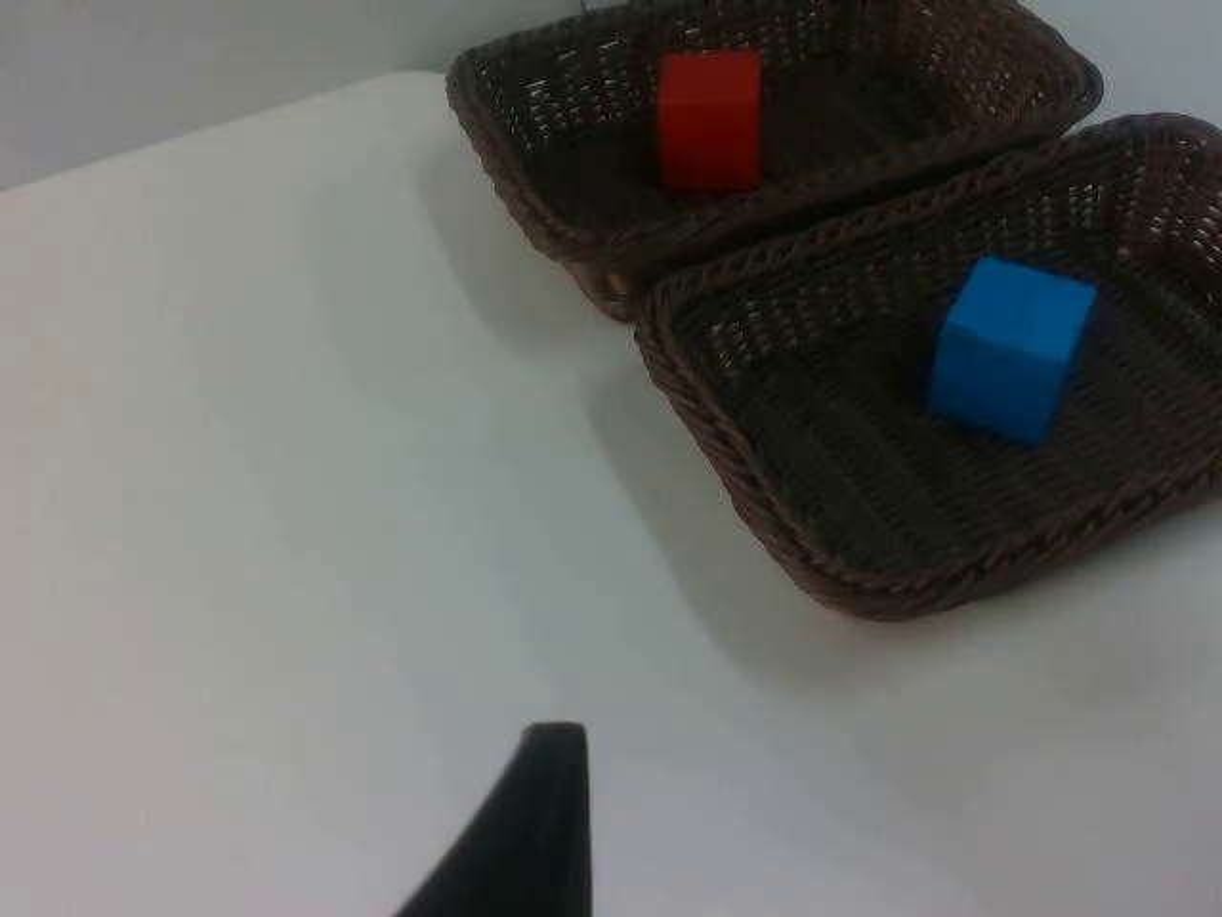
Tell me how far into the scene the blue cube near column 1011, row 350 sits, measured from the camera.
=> Around 46.6 cm.
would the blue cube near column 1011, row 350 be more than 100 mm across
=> Nope
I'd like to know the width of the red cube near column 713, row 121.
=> Somewhere near 5.0 cm.
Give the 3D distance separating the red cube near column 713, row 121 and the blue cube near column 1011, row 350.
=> Roughly 20.0 cm in a straight line.
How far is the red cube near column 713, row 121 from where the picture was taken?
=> The red cube near column 713, row 121 sits about 57.8 cm away.
